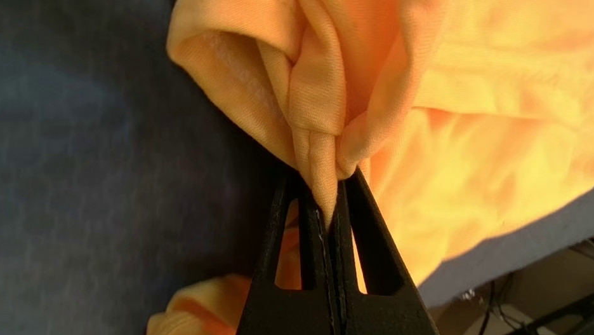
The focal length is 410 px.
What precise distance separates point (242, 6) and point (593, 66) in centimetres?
13.3

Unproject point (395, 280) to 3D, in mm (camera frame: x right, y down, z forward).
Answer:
(21, 24, 90)

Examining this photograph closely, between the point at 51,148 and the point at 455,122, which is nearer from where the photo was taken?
the point at 51,148

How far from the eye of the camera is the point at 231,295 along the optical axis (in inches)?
5.11

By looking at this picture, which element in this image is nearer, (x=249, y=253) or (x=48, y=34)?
(x=48, y=34)

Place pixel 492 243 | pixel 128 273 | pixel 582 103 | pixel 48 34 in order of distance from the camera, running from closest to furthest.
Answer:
pixel 48 34 → pixel 128 273 → pixel 582 103 → pixel 492 243

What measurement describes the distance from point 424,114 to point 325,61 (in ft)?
0.172

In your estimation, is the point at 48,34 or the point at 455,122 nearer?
the point at 48,34

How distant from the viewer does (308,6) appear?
98mm

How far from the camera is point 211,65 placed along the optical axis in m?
0.101

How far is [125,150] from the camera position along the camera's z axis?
100mm

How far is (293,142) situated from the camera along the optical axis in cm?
11.3

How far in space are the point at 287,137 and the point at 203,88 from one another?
0.025 metres

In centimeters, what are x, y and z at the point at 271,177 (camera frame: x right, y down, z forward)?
(-0.9, 0.3, 13.6)

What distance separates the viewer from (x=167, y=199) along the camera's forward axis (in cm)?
11.2

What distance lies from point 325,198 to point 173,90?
47 mm

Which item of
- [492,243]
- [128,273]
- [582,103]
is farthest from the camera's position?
[492,243]

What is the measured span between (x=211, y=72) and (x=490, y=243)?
0.694 ft

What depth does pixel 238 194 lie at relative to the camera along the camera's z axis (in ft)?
0.424

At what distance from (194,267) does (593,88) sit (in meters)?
0.156

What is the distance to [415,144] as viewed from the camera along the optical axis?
0.140 meters

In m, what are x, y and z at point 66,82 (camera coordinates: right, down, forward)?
(-0.050, -0.018, 0.087)

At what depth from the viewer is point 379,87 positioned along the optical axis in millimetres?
101
